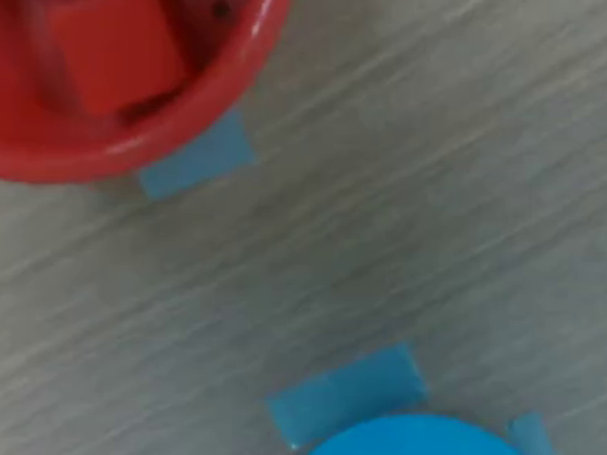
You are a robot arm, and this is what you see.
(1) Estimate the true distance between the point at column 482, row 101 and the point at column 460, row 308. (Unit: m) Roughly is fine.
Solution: ~0.06 meters
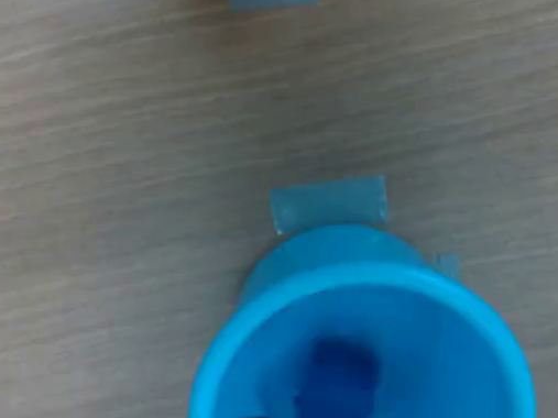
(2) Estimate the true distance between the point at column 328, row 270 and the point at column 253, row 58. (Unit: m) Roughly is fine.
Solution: ~0.09 meters
